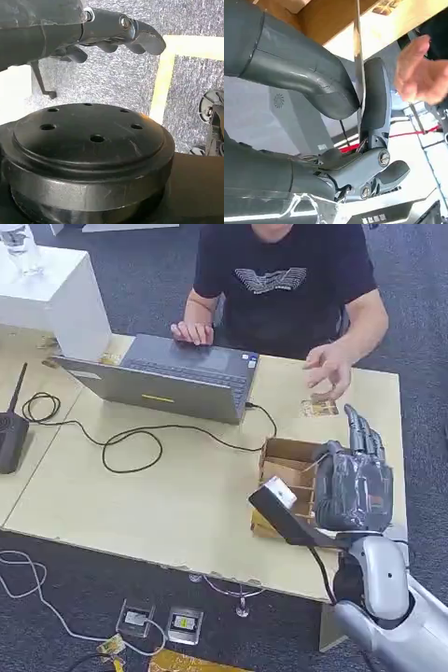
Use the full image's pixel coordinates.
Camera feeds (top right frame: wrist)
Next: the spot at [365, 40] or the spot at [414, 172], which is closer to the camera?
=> The spot at [365, 40]
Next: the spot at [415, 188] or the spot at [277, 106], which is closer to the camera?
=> The spot at [277, 106]
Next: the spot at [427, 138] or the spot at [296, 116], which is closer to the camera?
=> The spot at [296, 116]
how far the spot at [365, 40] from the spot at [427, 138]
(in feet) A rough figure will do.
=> 20 feet
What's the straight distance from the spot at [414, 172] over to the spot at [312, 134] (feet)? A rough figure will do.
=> 15 feet
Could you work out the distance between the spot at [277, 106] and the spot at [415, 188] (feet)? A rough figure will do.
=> 15 feet
